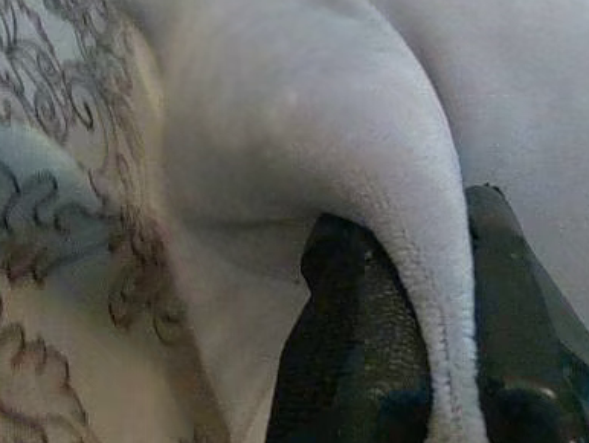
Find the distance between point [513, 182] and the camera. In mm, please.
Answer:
101
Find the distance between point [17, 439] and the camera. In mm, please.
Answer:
146
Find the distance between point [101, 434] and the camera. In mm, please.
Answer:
177
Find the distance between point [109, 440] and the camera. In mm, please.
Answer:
179
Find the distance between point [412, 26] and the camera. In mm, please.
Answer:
115
